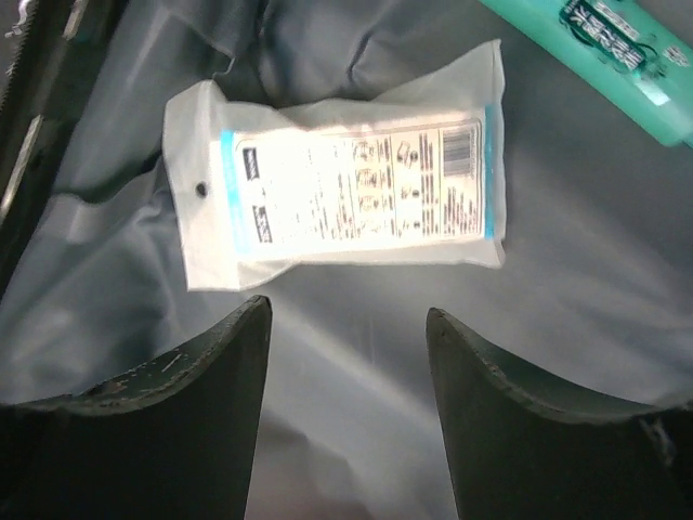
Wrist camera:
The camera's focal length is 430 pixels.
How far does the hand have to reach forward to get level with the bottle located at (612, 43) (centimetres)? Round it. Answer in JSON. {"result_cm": 10}
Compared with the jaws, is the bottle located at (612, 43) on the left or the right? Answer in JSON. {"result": "right"}
